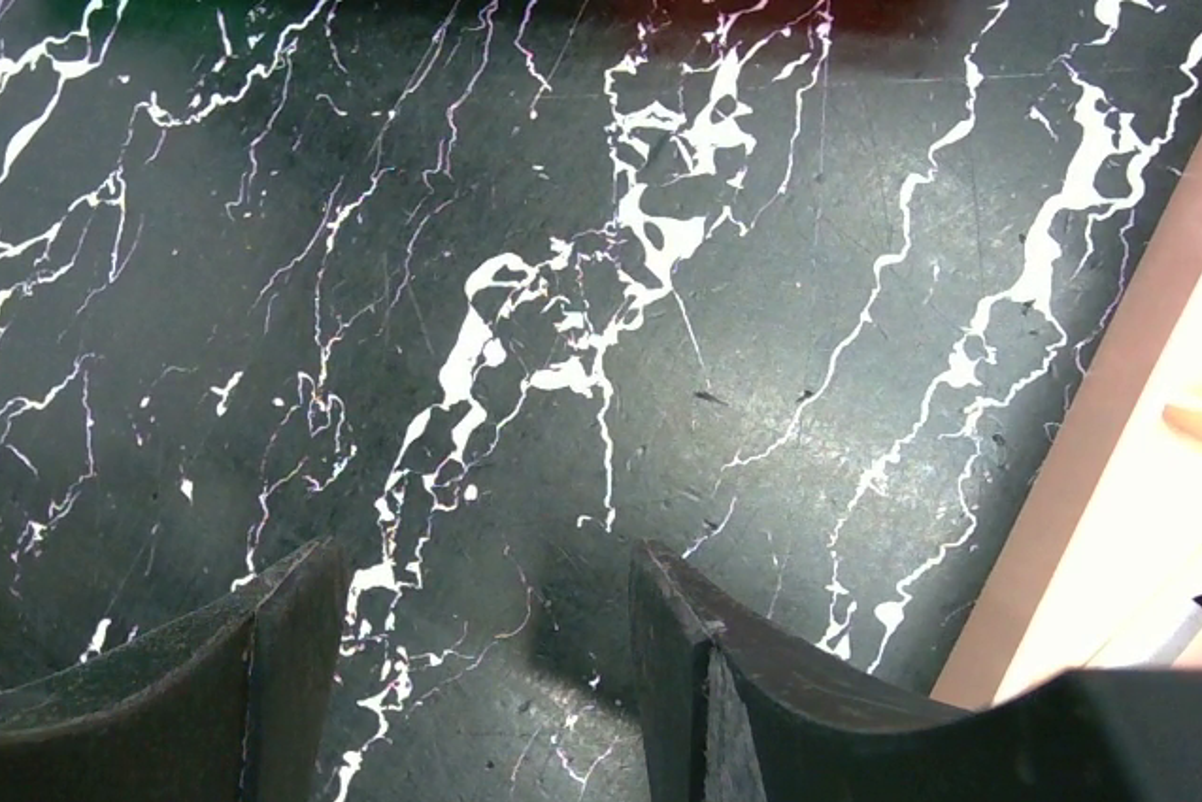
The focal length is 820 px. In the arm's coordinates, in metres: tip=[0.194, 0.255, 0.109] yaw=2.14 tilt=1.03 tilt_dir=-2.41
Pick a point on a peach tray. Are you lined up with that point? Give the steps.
Peach tray: at (1191, 429)
Spot straight below the gripper: (575, 562)
Gap right in the image ≈ 0.144 m
Gap up in the image ≈ 0.028 m
Image right, in the arm's axes = (cos(yaw), sin(yaw)) = (cos(2.14), sin(2.14)) = (-0.539, 0.842)
Image up, in the arm's axes = (-sin(yaw), cos(yaw)) = (-0.842, -0.539)
Move = gap right × image right + gap up × image up = 0.144 × (-0.539, 0.842) + 0.028 × (-0.842, -0.539) = (-0.101, 0.106) m
Target = tip + move = (0.194, 0.255) + (-0.101, 0.106) = (0.093, 0.361) m
Distance to move = √((-0.101)² + 0.106²) = 0.146 m
Lined up (within 0.02 m)? 0.146 ≥ 0.02, so no
